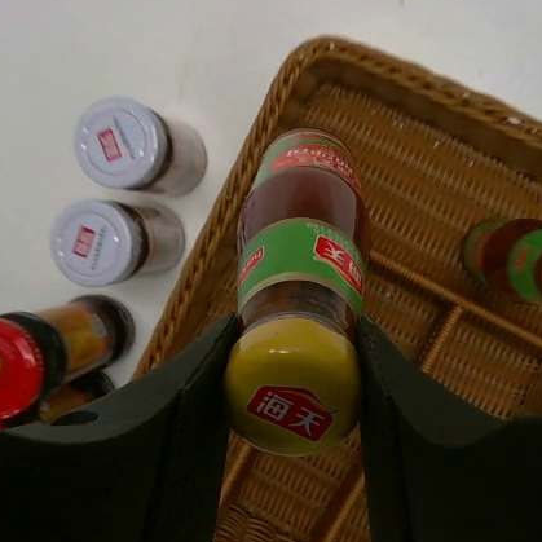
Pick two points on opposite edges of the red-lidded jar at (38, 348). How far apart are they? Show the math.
True size ≈ 5.6 cm
Endpoints: (20, 312), (57, 386)
Size in pixels = √((57 − 20)² + (386 − 312)²) = 83 px
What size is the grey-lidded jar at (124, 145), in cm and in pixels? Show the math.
True size ≈ 10.3 cm
Endpoints: (77, 124), (200, 180)
Size in pixels = √((200 − 77)² + (180 − 124)²) = 135 px
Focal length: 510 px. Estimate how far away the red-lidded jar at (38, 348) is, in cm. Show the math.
Distance from the camera = focal length × true size ÷ size in pixels = 510 × 5.6 ÷ 83 = 34.4 cm
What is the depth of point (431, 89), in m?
0.348
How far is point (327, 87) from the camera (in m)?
0.402
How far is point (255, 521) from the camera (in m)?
0.436
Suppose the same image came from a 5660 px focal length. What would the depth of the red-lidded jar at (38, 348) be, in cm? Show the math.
Distance from the camera = focal length × true size ÷ size in pixels = 5660 × 5.6 ÷ 83 = 381.9 cm
